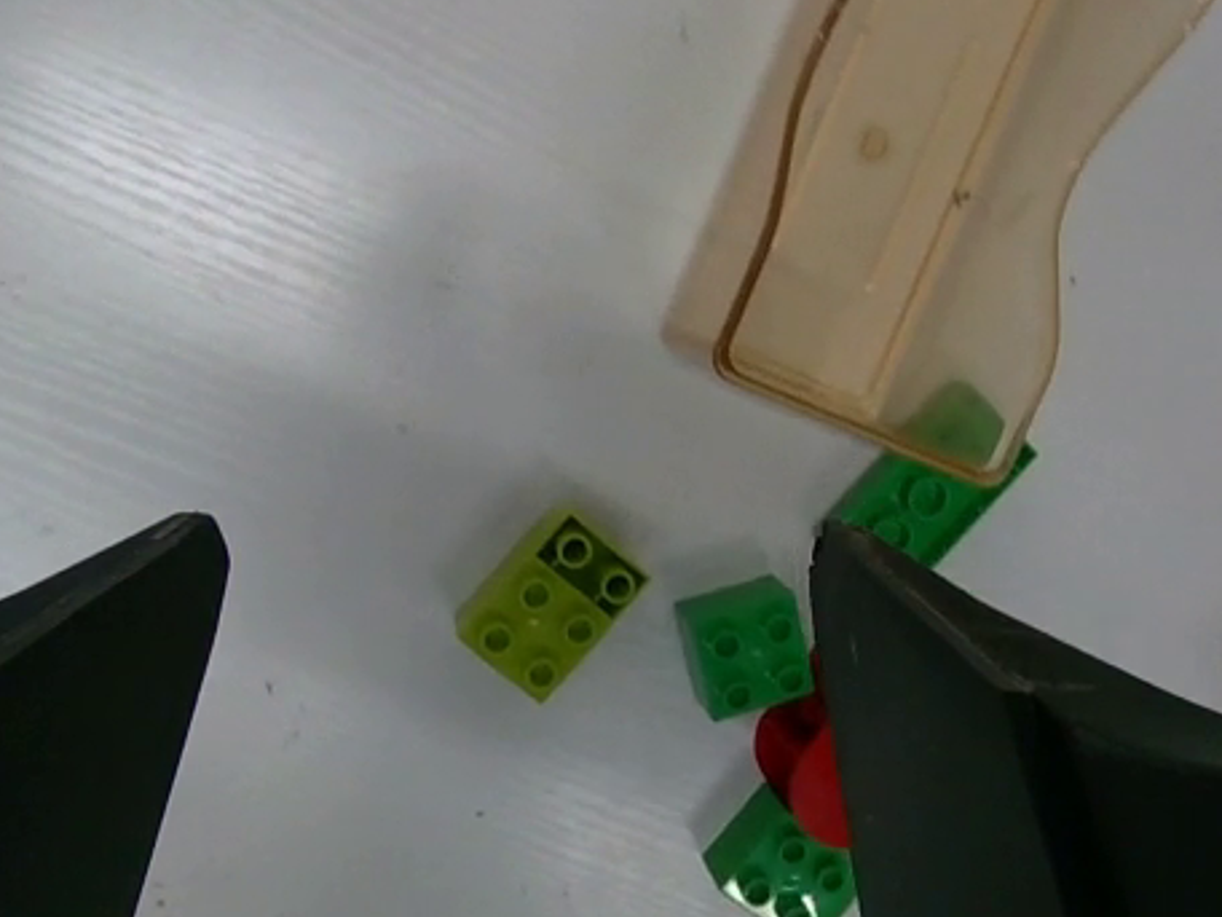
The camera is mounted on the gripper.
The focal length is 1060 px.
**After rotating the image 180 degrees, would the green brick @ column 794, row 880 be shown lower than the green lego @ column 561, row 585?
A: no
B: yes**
A

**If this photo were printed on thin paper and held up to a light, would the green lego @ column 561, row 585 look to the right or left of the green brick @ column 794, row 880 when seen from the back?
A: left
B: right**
B

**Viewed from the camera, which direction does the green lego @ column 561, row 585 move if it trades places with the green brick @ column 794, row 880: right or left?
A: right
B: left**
A

